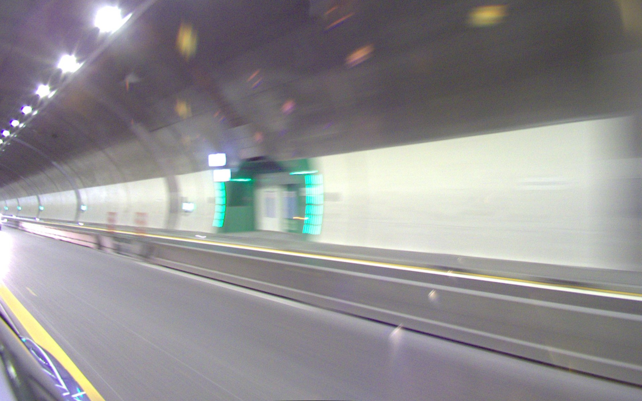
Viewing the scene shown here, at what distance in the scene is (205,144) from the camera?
15.5 meters

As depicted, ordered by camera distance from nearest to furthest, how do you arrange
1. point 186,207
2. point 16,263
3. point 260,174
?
point 16,263, point 260,174, point 186,207

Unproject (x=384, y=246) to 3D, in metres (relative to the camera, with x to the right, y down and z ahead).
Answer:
(2.04, 1.35, 9.94)

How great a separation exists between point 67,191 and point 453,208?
3930 cm

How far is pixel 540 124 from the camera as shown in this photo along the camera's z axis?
7.36m

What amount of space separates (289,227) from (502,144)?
9042mm

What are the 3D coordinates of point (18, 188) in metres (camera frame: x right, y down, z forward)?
(-46.82, -1.61, 52.46)

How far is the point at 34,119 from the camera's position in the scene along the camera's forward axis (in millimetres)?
22025

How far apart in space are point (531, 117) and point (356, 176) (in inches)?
197

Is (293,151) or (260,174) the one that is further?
(260,174)

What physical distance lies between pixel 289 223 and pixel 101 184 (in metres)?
20.7

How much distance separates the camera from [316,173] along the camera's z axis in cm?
1194

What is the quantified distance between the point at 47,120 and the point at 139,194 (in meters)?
7.46

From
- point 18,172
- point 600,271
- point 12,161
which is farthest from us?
point 18,172

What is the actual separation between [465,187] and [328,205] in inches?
182

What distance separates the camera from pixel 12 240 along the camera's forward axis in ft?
53.8

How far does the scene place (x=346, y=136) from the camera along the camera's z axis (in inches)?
421

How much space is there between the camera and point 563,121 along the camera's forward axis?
7090mm

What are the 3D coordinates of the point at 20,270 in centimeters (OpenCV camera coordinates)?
(-700, 165, 791)

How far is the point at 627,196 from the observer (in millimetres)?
6640

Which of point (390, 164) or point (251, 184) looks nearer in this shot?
point (390, 164)

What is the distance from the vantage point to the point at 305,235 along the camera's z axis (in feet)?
44.5

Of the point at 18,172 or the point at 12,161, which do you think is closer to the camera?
the point at 12,161
